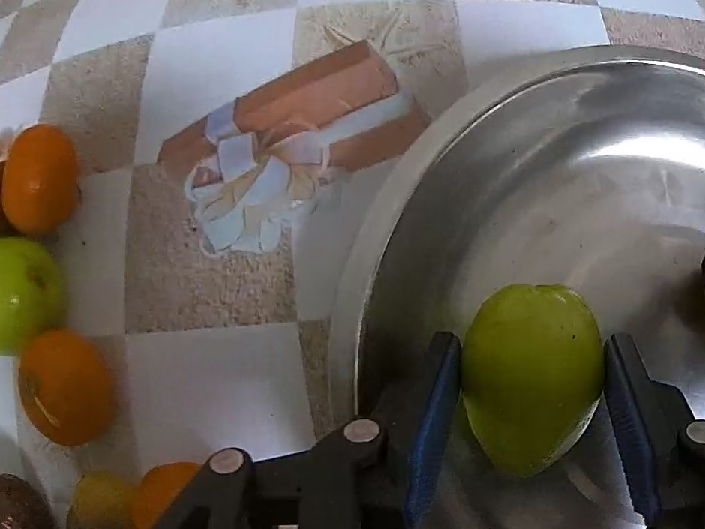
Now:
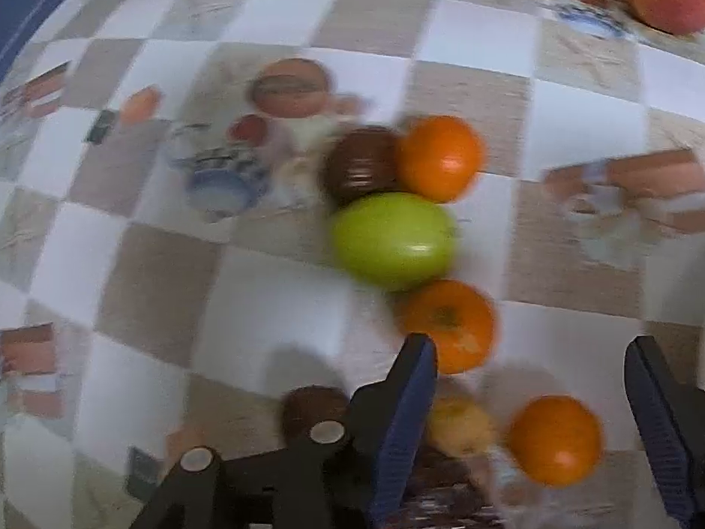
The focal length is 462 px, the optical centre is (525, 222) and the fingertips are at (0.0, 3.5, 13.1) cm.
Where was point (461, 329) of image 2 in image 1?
[38, 397]
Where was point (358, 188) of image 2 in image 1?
out of view
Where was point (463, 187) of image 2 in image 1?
[68, 202]
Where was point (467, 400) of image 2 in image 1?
[94, 478]
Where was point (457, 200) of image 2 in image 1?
[68, 221]
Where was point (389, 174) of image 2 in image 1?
out of view
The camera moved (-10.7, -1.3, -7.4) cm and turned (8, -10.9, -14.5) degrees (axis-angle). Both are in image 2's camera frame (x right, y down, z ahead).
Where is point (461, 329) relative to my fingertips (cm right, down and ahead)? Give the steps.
In image 1: (38, 397)
Lens distortion: too large to triangulate
Depth by eye ≈ 15.9 cm
Right of the camera ≈ -2.3 cm
Down from the camera ≈ 3.8 cm
From the fingertips = (right, down, depth) − fingertips = (-2.3, 3.8, 15.9) − (0.0, 3.5, 13.1) = (-2.3, 0.3, 2.8) cm
Between the fingers? no
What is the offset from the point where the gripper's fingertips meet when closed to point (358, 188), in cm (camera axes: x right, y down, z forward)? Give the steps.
In image 1: out of view, so can't triangulate
Depth by eye ≈ 18.1 cm
Right of the camera ≈ -6.9 cm
Down from the camera ≈ -1.4 cm
From the fingertips = (right, down, depth) − fingertips = (-6.9, -1.4, 18.1) − (0.0, 3.5, 13.1) = (-6.9, -4.9, 5.0) cm
Between the fingers? no
